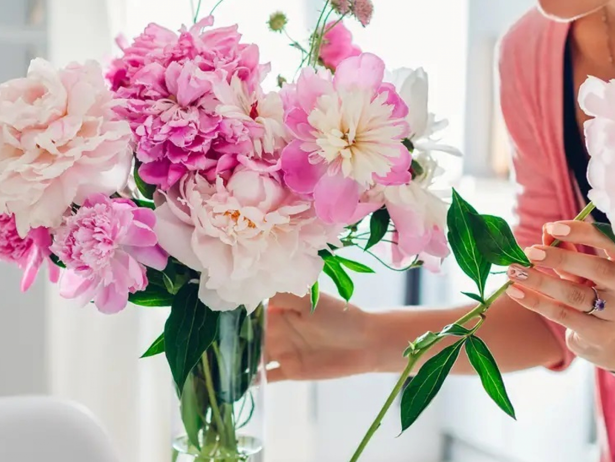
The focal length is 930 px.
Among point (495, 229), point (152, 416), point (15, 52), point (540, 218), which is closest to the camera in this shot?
point (495, 229)

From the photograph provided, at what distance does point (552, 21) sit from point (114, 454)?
0.76m

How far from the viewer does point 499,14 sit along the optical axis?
8.20ft

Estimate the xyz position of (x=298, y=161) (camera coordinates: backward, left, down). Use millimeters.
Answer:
(-612, 6, -45)

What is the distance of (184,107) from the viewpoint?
63 cm

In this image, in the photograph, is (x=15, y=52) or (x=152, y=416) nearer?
(x=15, y=52)

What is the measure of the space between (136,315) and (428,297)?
935mm

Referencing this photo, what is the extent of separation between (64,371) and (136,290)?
54.5 inches

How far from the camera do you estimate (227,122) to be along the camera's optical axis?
24.2 inches

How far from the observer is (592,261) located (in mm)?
710

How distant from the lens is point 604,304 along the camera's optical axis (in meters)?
0.75

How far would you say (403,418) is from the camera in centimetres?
59

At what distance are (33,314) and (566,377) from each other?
4.05ft

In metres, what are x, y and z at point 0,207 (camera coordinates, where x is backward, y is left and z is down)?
(-0.62, 0.20, -0.02)

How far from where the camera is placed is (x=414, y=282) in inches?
101

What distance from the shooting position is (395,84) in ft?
2.26

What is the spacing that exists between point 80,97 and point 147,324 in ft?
4.60

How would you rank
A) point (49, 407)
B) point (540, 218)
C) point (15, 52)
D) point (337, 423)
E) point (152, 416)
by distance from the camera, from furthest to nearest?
point (337, 423) → point (152, 416) → point (15, 52) → point (540, 218) → point (49, 407)

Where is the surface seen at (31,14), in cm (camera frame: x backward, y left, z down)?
(-170, 50, -39)

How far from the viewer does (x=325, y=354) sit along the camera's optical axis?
1031mm

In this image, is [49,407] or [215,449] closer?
[215,449]

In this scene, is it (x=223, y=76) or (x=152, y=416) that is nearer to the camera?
(x=223, y=76)

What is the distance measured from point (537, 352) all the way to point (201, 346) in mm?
621
